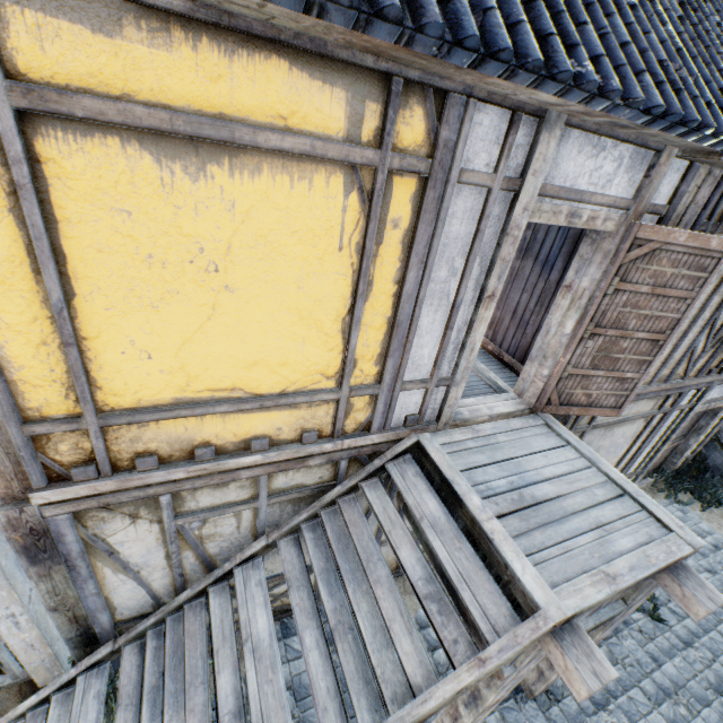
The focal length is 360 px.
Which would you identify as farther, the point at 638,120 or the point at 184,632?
the point at 184,632

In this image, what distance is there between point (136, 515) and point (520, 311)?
16.8 feet

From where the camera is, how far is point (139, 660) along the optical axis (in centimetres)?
341

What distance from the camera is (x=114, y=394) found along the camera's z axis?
2.37m

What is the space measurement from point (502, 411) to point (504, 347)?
169 centimetres

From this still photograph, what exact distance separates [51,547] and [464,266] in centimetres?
386

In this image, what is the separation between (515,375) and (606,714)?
4.30 m

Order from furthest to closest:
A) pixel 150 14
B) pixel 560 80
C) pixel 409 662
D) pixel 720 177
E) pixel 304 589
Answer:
pixel 720 177 → pixel 304 589 → pixel 409 662 → pixel 560 80 → pixel 150 14

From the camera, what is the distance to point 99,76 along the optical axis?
158 centimetres

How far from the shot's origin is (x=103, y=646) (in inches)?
139

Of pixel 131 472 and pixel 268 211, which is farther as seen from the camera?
pixel 131 472

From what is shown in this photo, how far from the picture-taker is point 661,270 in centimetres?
352

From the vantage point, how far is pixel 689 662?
5117 mm

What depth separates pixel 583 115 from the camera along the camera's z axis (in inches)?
89.7

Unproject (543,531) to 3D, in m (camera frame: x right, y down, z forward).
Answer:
(1.48, 1.38, 2.93)

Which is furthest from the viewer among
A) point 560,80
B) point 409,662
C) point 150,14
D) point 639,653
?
point 639,653

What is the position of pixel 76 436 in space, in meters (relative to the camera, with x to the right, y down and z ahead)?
(-1.91, 0.50, 2.42)

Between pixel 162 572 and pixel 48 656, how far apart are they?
164cm

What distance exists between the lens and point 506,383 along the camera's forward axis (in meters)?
5.11

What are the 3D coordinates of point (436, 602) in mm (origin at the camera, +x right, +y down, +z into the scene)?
(558, 1792, 2686)

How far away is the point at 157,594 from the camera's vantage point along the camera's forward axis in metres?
3.54

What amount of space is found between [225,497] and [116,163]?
2.62 meters

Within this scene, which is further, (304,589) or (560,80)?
(304,589)
